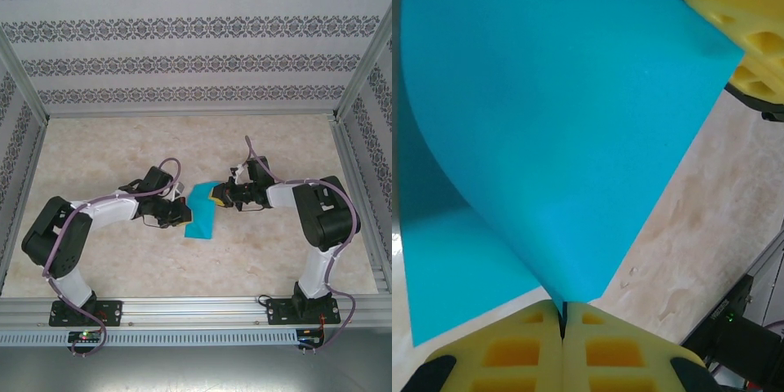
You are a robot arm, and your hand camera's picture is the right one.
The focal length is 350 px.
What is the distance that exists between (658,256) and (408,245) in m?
0.19

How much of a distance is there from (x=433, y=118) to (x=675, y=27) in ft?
0.24

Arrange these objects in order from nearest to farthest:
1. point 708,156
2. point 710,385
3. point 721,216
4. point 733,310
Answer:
point 710,385
point 708,156
point 721,216
point 733,310

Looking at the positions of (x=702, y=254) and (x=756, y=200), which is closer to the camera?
(x=702, y=254)

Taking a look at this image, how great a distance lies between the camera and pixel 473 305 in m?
0.14

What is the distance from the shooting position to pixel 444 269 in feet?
0.39

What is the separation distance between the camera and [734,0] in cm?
9.2

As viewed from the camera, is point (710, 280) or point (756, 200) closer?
point (710, 280)

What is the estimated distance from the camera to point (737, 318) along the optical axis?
424mm

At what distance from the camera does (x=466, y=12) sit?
0.280ft

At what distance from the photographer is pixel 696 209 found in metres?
0.28

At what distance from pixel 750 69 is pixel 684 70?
2.9 centimetres

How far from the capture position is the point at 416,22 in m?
0.09

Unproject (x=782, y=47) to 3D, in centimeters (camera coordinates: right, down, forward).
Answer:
(5.5, -4.2, 10.1)

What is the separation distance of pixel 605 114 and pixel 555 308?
0.06m

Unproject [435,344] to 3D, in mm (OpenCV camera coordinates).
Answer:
(-58, 57, 128)

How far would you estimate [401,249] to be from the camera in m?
0.11

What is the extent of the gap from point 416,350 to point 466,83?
0.319 feet

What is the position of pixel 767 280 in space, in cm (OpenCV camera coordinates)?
(31.0, 14.5, 62.1)

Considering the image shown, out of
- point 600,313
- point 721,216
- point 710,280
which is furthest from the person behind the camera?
point 710,280

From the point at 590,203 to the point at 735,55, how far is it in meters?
0.06

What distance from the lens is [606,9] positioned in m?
0.09
